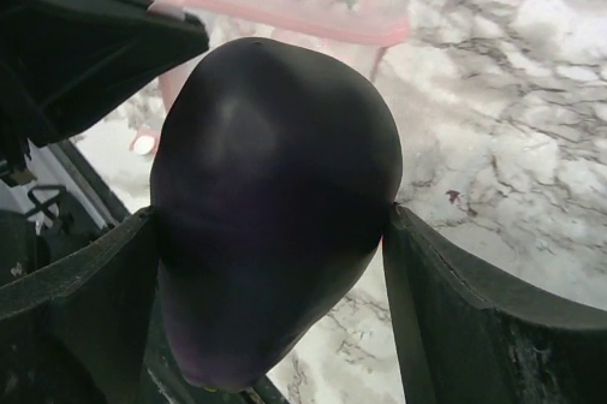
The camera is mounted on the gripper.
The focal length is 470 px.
1. Does the eggplant surpass 40 millimeters in width? Answer yes or no.
Yes
2. The eggplant — real length?
105 millimeters
